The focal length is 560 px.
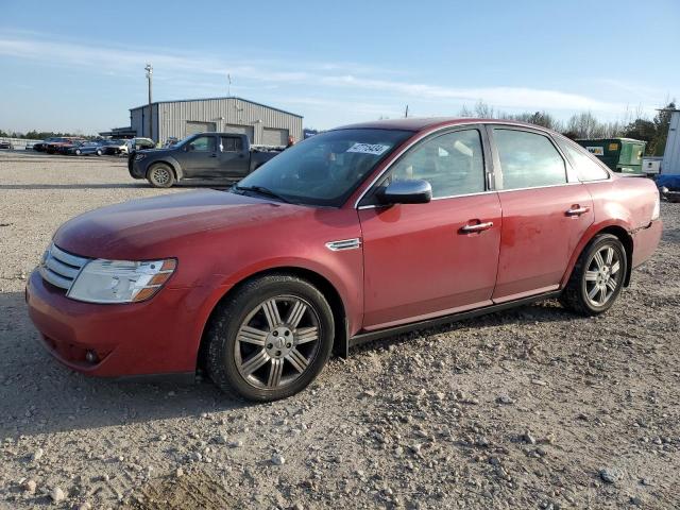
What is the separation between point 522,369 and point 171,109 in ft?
199

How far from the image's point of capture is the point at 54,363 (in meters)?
3.62

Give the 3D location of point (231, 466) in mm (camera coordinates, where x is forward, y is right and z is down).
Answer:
(2598, -508, 989)

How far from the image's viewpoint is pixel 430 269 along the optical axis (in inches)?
144

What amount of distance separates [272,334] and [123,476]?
1027mm

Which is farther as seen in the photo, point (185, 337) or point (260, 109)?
point (260, 109)

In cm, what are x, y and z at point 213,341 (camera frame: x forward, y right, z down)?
(297, -68, 46)

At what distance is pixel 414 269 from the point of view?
359 cm

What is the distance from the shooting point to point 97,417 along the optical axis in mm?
3023

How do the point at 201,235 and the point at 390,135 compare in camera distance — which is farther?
the point at 390,135

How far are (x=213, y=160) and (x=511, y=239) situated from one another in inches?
550

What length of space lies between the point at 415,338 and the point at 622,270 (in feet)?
7.03

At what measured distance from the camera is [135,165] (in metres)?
16.0

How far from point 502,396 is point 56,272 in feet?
8.80

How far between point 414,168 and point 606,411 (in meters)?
1.89

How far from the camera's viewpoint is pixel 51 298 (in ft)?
9.80

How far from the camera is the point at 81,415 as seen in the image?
119 inches

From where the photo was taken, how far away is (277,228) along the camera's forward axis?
3158 mm

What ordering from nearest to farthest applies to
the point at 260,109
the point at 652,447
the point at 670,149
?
the point at 652,447, the point at 670,149, the point at 260,109

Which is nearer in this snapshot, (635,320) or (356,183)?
(356,183)

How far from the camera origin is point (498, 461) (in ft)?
8.75

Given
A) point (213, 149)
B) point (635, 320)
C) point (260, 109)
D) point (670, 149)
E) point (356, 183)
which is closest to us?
point (356, 183)

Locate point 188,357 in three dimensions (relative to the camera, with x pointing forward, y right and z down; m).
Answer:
(2.96, -0.80, 0.55)
